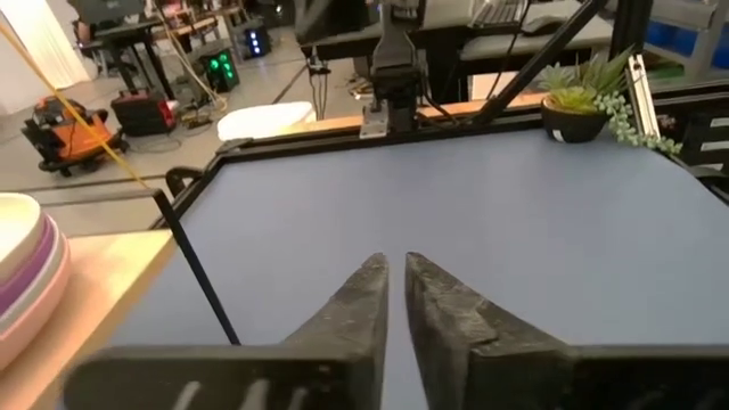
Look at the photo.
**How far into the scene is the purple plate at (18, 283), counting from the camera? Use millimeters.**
181

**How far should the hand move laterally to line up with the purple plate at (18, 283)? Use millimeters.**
left 183

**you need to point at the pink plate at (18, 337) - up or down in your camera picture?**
down

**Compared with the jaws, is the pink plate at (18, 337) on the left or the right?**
left

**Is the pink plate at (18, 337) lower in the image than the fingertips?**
yes

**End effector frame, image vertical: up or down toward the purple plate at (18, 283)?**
down

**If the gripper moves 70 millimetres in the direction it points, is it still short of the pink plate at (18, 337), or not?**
no

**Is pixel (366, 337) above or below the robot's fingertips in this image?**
below

